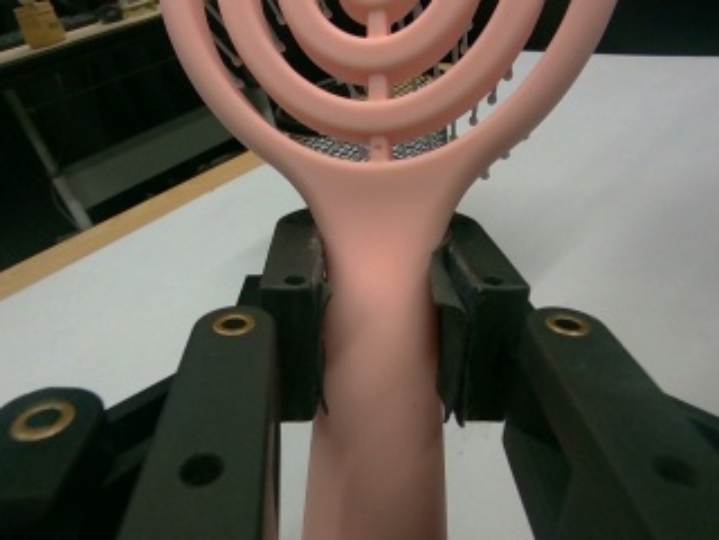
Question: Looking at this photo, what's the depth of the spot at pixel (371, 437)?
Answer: 87 millimetres

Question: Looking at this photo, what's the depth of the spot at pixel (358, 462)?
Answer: 87 millimetres

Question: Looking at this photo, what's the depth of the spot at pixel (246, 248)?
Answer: 343 millimetres

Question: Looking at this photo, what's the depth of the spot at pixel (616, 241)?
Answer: 273 millimetres

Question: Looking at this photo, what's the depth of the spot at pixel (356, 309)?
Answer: 88 millimetres

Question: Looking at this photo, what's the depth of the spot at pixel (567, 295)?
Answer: 247 millimetres

